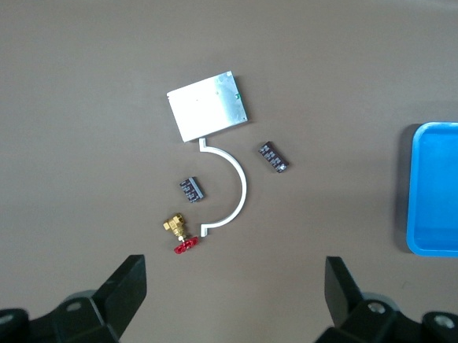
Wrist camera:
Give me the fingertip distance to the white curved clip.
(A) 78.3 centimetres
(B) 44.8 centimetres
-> B
